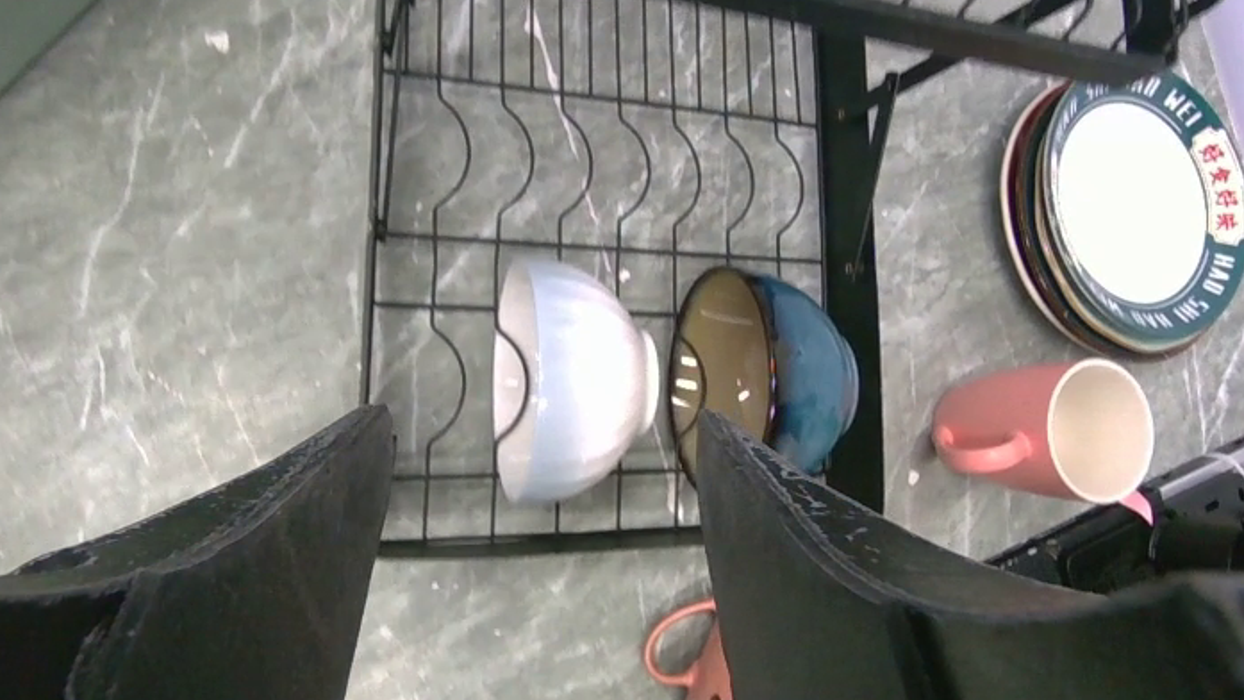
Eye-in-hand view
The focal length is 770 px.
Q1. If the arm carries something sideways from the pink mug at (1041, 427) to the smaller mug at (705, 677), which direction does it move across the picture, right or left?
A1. left

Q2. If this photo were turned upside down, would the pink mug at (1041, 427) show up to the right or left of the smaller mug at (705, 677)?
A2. left

